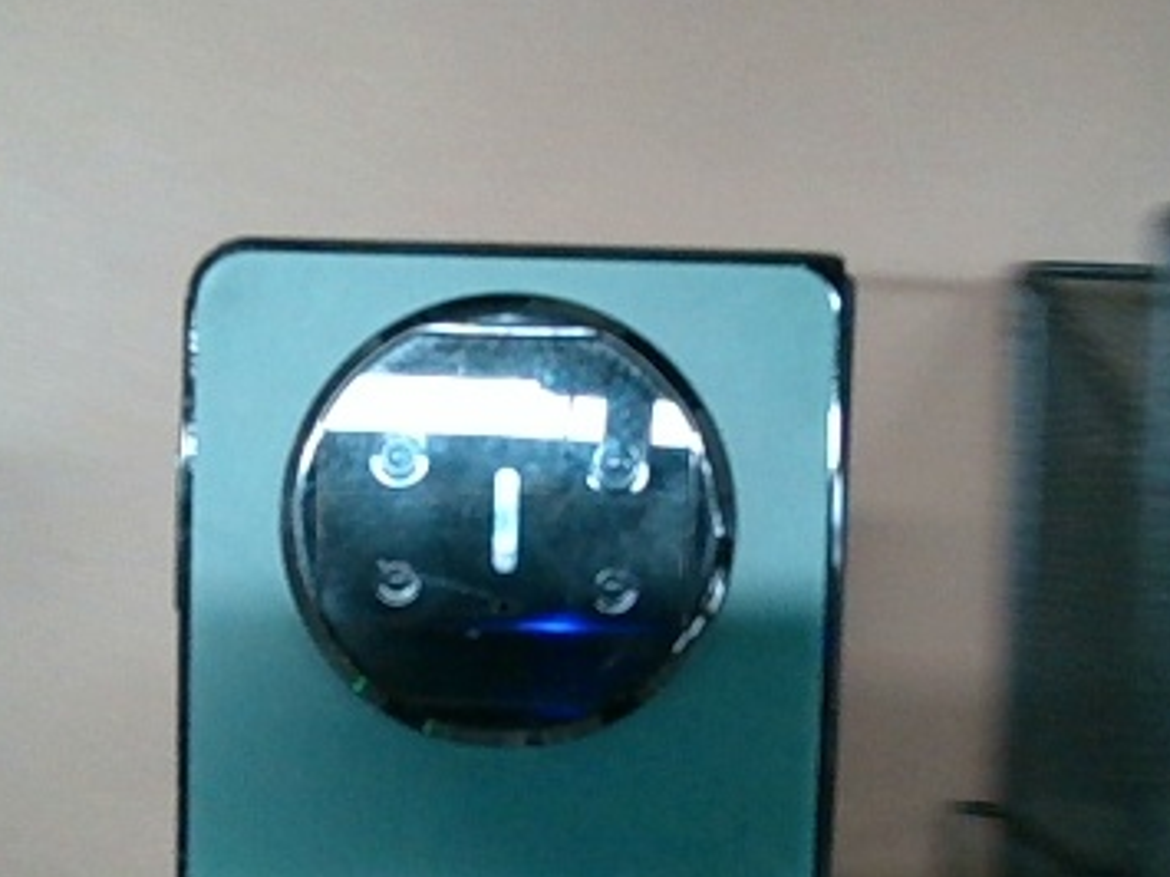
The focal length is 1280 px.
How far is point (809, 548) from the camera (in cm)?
13.5
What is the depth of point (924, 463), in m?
0.315
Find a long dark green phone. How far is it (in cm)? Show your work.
Pixel: (515, 496)
Edge pixels: (182, 821), (825, 835)
Apparent span = √((825 − 182)² + (835 − 821)²) = 643 px
Actual span ≈ 6.9 cm
Depth = focal length × actual span ÷ apparent span = 1280 × 6.9 ÷ 643 = 13.7 cm
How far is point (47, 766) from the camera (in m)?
0.291
